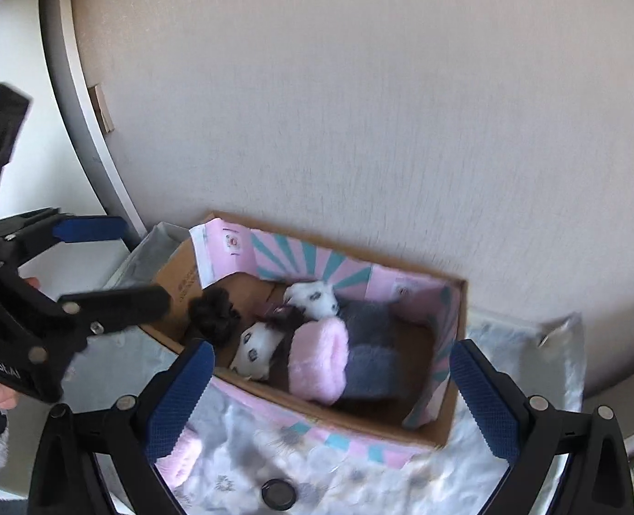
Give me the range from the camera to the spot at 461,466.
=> approximately 206 mm
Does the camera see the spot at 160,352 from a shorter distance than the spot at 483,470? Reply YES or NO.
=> NO
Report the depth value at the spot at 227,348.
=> approximately 327 mm
